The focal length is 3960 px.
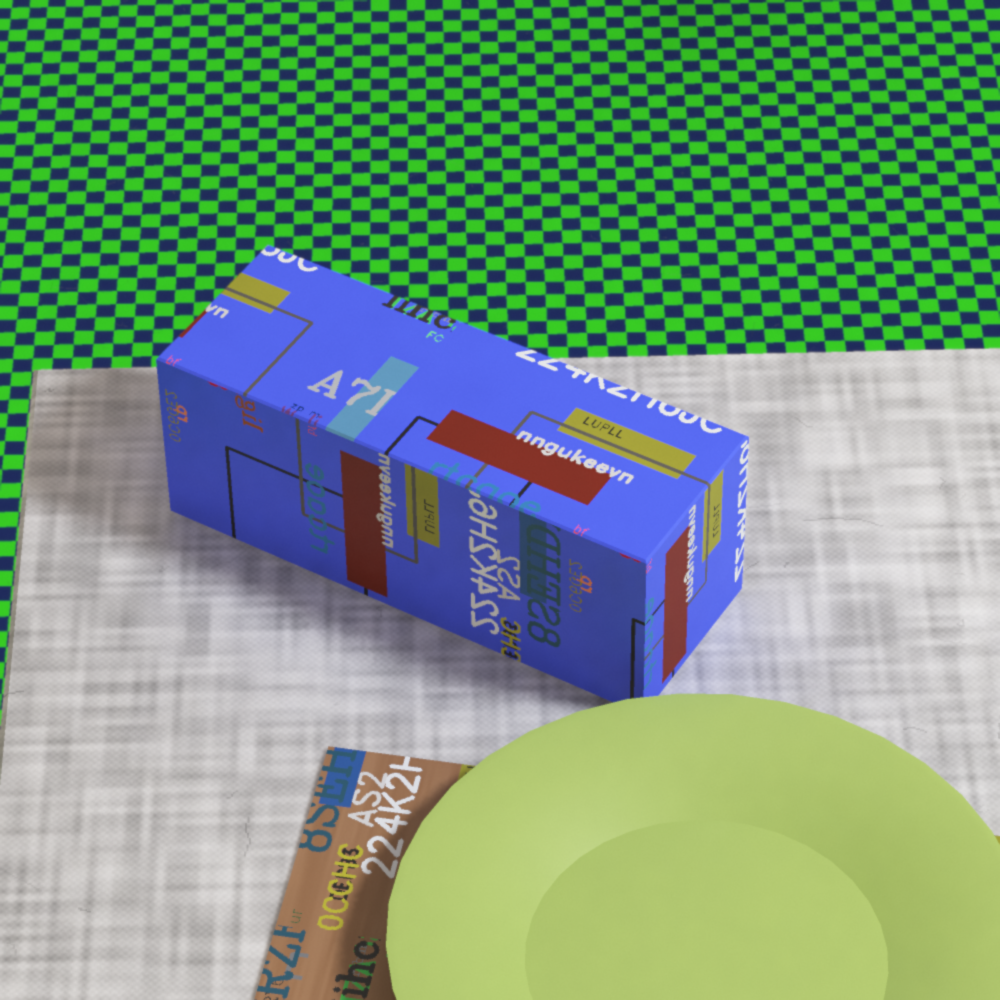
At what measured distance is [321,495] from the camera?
131.7cm

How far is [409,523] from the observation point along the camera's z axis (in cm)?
130.1

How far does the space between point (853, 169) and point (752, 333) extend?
19.8 centimetres

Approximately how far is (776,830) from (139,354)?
1.588m

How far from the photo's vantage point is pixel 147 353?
279.3cm

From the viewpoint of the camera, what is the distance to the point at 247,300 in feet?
4.390

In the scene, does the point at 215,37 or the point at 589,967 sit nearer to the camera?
the point at 589,967

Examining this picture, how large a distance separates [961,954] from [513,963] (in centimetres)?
13.7

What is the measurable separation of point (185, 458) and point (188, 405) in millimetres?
26

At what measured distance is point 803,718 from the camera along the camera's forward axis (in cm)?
127.2

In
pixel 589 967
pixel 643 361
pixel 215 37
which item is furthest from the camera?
pixel 215 37

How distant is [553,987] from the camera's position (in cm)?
121.2

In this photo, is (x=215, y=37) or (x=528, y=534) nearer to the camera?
(x=528, y=534)

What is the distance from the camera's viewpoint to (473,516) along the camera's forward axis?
128.0cm

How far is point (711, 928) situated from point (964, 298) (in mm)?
1643

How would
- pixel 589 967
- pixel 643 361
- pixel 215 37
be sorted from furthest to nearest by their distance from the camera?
pixel 215 37, pixel 643 361, pixel 589 967

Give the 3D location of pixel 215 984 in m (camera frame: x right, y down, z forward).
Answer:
(-0.088, 0.149, 1.221)

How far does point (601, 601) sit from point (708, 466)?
0.183 ft

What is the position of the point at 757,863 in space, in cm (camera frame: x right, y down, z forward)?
(8.1, 11.4, 124.6)

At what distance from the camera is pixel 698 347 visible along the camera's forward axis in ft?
9.159

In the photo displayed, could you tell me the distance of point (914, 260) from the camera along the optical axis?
2.856m

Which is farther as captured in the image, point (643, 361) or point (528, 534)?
point (643, 361)

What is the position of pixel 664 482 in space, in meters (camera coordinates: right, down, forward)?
(0.053, -0.006, 1.273)
